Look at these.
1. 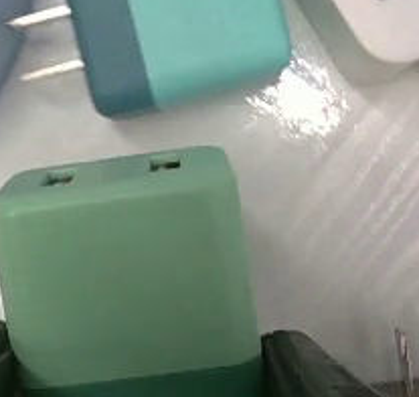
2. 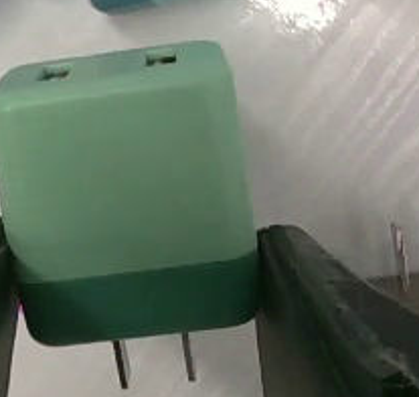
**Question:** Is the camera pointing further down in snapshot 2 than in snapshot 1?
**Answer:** yes

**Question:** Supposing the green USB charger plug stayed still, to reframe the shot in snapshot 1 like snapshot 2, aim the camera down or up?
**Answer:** down

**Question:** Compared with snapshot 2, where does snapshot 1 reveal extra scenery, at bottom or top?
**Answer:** top

